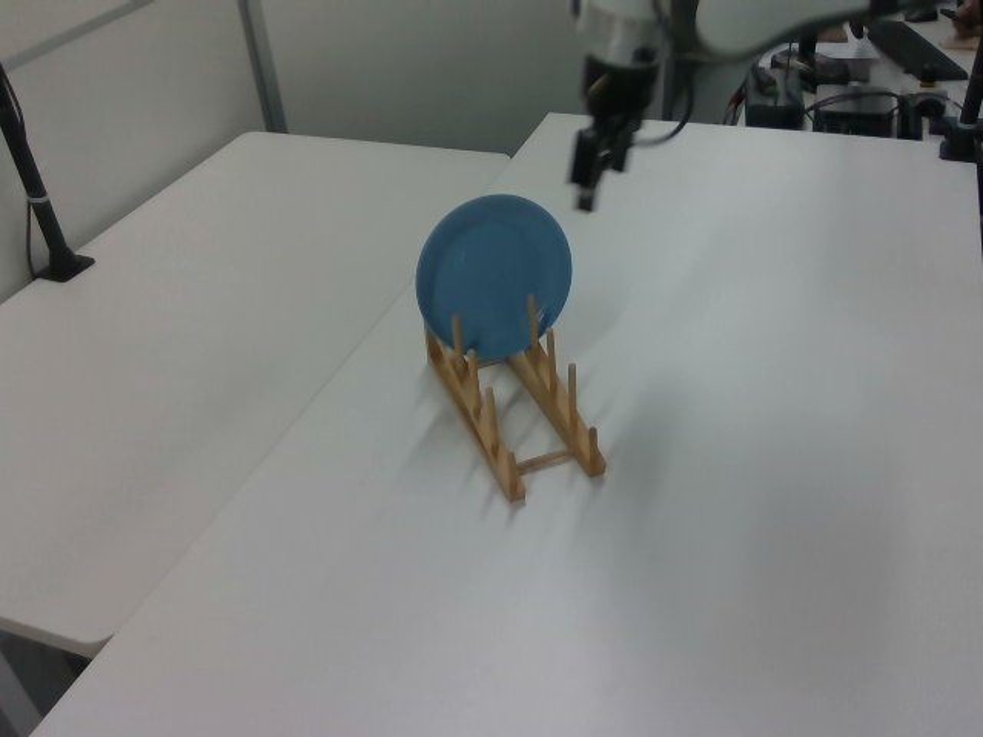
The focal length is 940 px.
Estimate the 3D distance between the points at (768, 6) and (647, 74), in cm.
18.2
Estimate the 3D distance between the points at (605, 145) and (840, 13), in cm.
27.8
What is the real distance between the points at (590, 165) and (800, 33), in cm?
24.7
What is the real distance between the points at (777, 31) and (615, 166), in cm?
32.7
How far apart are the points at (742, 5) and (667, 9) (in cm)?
13.1
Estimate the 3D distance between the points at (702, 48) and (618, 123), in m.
0.189
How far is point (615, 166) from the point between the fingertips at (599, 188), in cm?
4.4
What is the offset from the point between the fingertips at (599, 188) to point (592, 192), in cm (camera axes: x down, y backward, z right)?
1.5, 5.3, -1.4
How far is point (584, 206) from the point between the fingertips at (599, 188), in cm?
5.8
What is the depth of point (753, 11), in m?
0.754
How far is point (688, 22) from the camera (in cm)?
78.1
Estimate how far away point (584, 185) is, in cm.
97.0
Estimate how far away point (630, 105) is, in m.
0.938
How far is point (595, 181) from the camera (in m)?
0.983
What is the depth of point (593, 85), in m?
0.938
